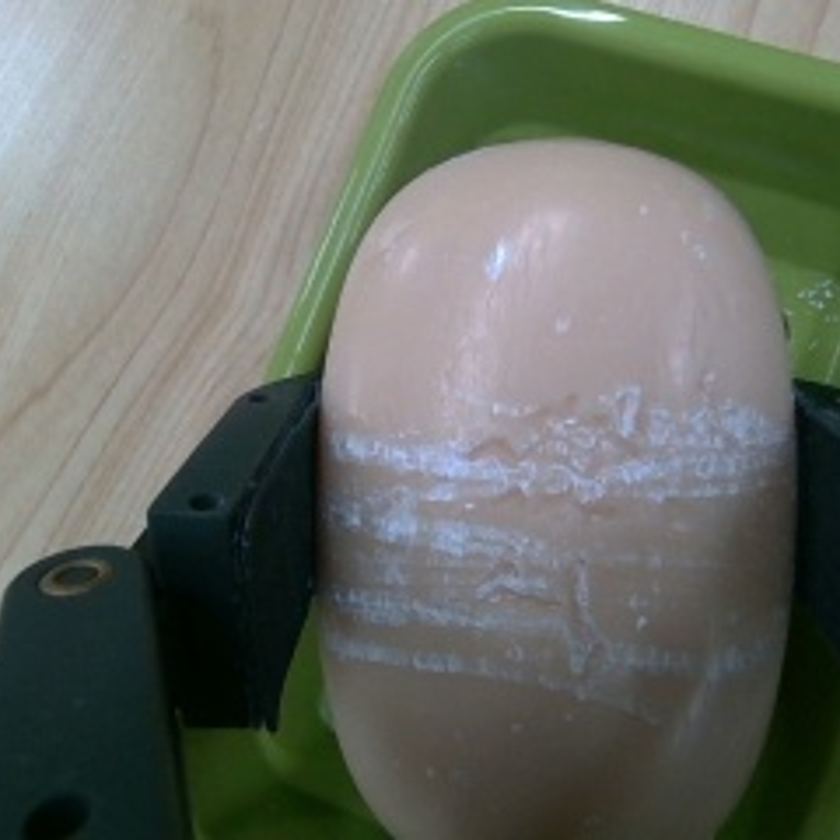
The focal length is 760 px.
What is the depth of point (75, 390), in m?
0.144
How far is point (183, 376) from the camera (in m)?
0.142
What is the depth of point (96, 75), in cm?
15.1
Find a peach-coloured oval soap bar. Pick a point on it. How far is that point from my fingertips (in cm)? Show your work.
Where the fingertips would meet: pixel (534, 470), depth ≈ 11.4 cm
Peach-coloured oval soap bar: pixel (558, 414), depth ≈ 7.1 cm
Ahead = object depth - fingertip depth = 7.1 - 11.4 = -4.3 cm
Right of the fingertips ≈ -0.1 cm
Down from the fingertips ≈ -0.8 cm
Straight-line distance = √(ahead² + right² + down²) = √((-4.3)² + (-0.1)² + (-0.8)²) = 4.4 cm
